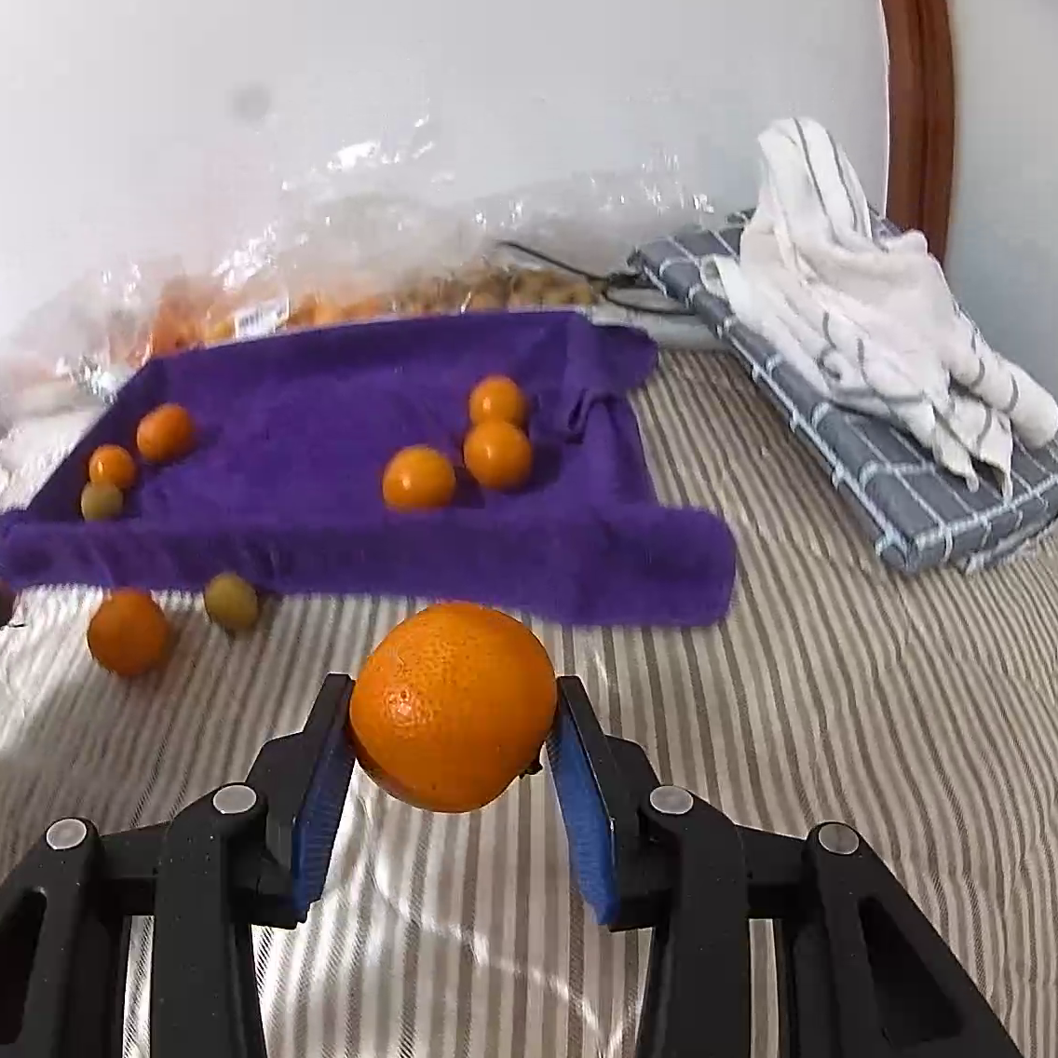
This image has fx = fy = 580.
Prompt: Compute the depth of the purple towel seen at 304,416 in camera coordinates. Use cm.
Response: 35.6 cm

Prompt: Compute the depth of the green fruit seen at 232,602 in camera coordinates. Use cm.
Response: 23.2 cm

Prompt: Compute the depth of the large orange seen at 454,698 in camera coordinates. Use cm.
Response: 9.5 cm

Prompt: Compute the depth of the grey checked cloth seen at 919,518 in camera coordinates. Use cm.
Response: 19.6 cm

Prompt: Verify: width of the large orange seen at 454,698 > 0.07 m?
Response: no

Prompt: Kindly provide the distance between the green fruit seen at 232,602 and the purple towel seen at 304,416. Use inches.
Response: 6.5 in

